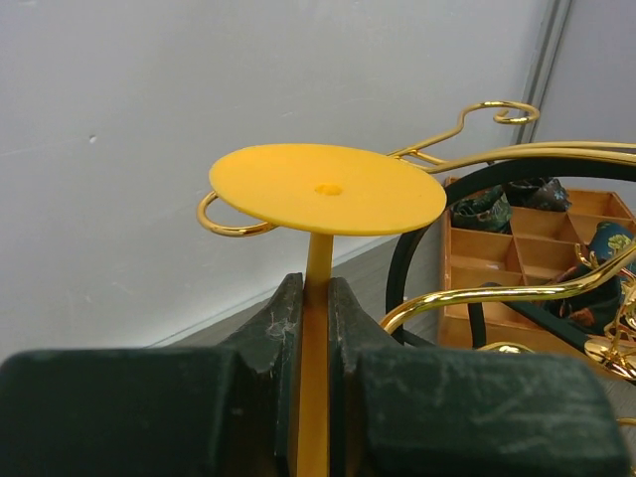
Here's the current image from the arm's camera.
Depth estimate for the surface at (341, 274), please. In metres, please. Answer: Close to 0.533 m.
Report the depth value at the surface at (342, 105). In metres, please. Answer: Looks like 0.472 m.
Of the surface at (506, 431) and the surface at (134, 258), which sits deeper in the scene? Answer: The surface at (134, 258), I'd say.
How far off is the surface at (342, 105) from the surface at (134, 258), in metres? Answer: I'd say 0.294 m.
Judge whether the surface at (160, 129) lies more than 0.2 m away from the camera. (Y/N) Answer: Y
